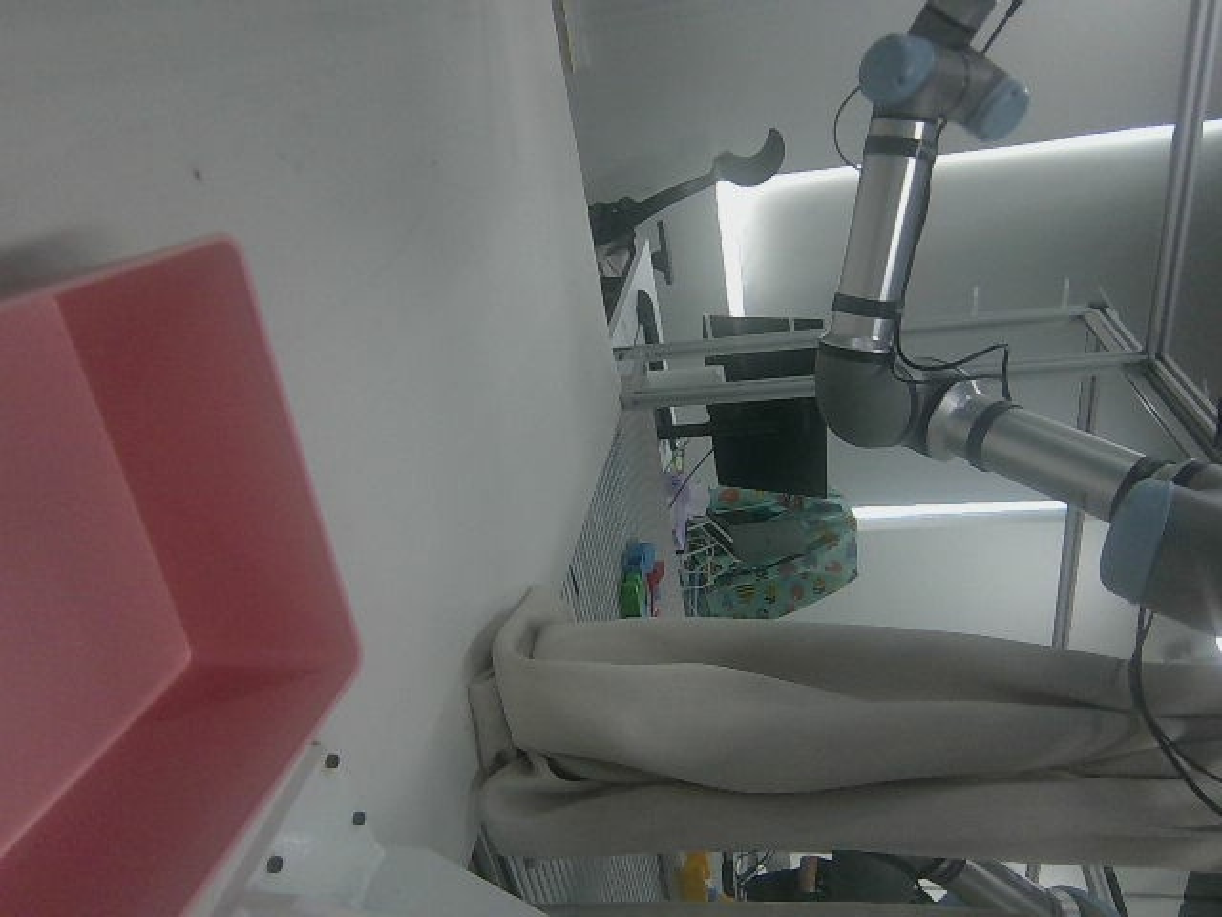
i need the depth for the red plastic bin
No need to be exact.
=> 48 centimetres
